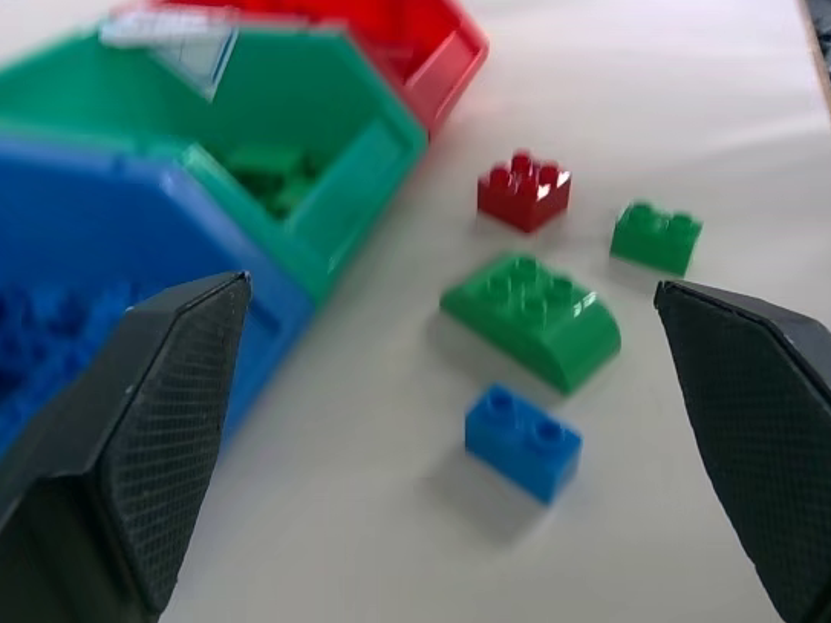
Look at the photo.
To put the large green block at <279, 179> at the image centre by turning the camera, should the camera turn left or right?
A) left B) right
A)

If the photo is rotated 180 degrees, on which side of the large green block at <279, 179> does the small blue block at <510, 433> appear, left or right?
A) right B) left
B)

